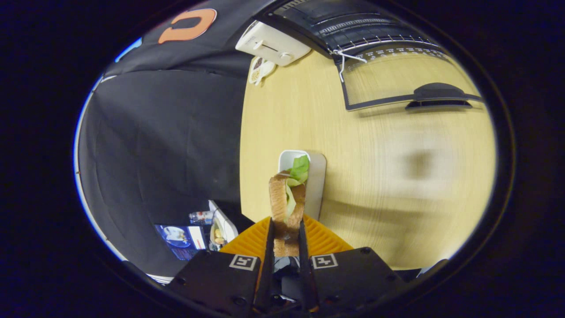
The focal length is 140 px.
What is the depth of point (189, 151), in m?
0.643
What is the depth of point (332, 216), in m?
0.222
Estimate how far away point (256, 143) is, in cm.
40.9
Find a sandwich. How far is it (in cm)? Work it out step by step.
Position in the image: (285, 203)
Edges: (270, 203), (304, 207)
Apparent size = sqrt((304 - 270)**2 + (207 - 203)**2) = 34 px
Physical size ~ 3.1 cm
Distance from the camera = focal length * physical size / apparent size = 140 * 3.1 / 34 = 12.8 cm
